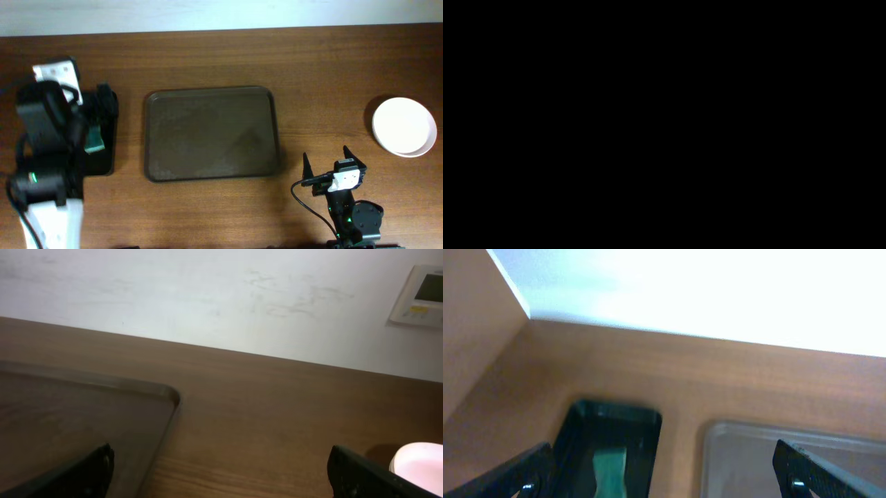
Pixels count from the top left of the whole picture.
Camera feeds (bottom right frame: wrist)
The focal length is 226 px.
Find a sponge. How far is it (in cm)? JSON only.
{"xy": [609, 469], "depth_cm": 37.9}
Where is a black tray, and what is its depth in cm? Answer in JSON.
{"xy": [616, 413], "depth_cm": 46.7}
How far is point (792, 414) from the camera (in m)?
0.46
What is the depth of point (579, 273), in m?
0.52
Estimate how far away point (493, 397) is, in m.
0.51
